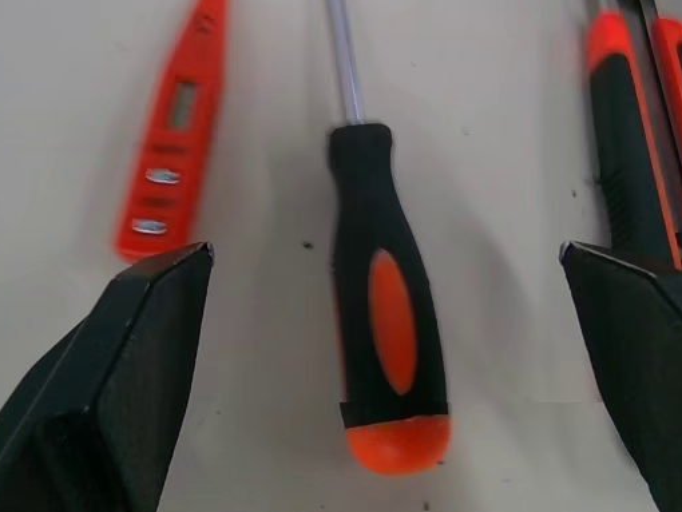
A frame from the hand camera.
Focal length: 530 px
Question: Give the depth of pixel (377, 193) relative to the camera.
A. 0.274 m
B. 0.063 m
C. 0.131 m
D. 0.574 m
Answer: C

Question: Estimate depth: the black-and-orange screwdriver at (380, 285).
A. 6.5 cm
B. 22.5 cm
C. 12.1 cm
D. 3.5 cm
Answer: C

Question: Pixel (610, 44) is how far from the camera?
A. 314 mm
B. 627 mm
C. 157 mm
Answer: C

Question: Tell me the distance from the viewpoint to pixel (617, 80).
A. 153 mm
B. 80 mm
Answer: A

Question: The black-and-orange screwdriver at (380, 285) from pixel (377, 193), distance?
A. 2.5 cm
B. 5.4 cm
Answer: A

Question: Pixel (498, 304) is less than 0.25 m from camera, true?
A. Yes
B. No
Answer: A

